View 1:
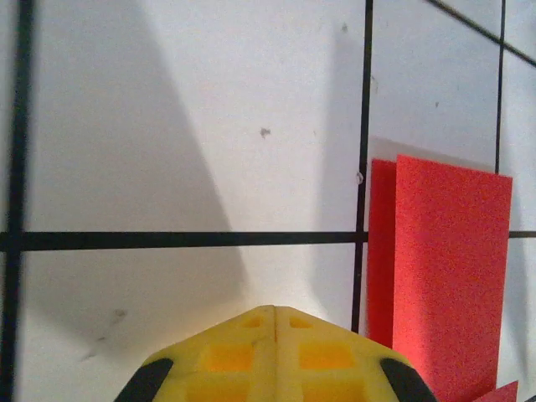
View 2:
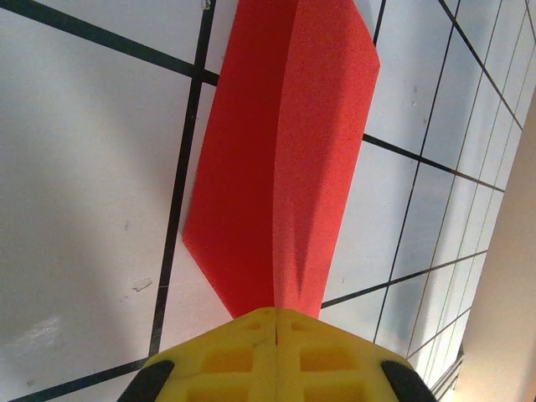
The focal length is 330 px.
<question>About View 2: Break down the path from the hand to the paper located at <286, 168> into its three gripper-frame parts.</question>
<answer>Right: 0.6cm, up: 2.7cm, forward: 5.2cm</answer>
